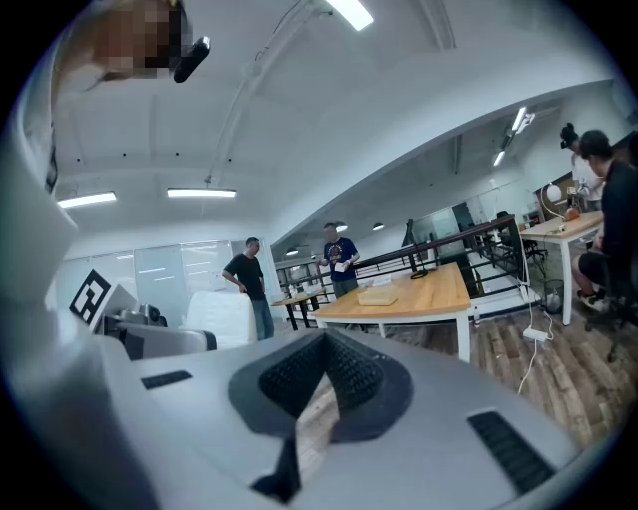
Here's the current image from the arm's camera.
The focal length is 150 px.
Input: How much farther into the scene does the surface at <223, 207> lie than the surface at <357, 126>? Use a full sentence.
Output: The difference in camera distance, the surface at <223, 207> minus the surface at <357, 126>, is 5.4 ft.
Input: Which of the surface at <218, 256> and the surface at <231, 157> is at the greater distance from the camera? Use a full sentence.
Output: Between the surface at <218, 256> and the surface at <231, 157>, the greater distance from the camera belongs to the surface at <218, 256>.
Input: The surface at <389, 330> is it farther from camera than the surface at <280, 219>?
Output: No.
